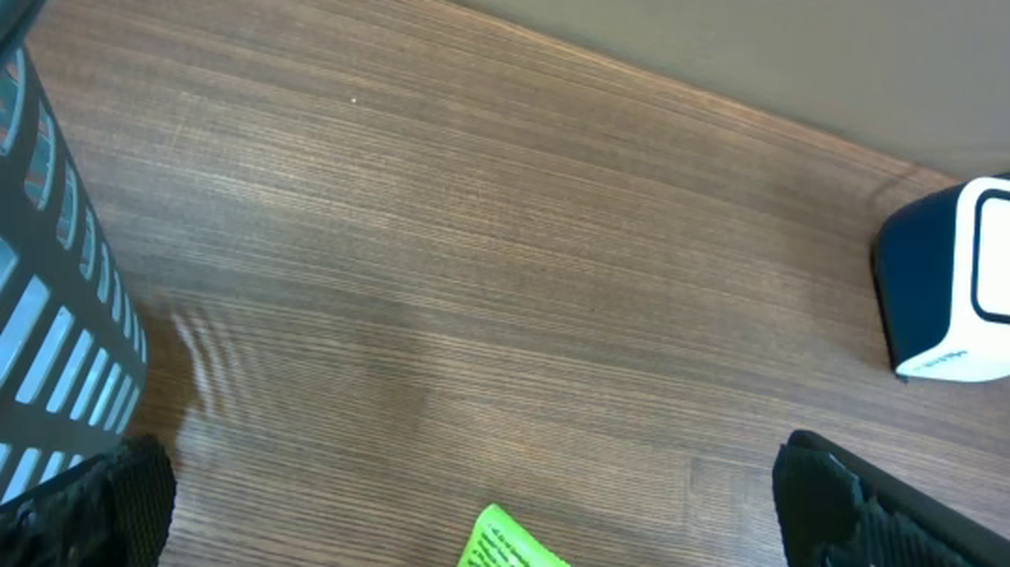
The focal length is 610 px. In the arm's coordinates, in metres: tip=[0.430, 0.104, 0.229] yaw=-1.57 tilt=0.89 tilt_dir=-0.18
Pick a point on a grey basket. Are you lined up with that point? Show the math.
Grey basket: pixel (12, 341)
Going straight down, the gripper lands at: (368, 500)
Gap right in the image ≈ -0.104 m
Gap up in the image ≈ 0.032 m
Image right, in the arm's axes = (cos(yaw), sin(yaw)) = (cos(-1.57), sin(-1.57)) = (0.001, -1.000)
Image up, in the arm's axes = (-sin(yaw), cos(yaw)) = (1.000, 0.001)
Move = gap right × image right + gap up × image up = -0.104 × (0.001, -1.000) + 0.032 × (1.000, 0.001) = (0.032, 0.104) m
Goal = tip + move = (0.430, 0.104) + (0.032, 0.104) = (0.462, 0.208) m
Length of the move = √(0.032² + 0.104²) = 0.109 m
Lined up (within 0.02 m)? 0.109 ≥ 0.02, so no
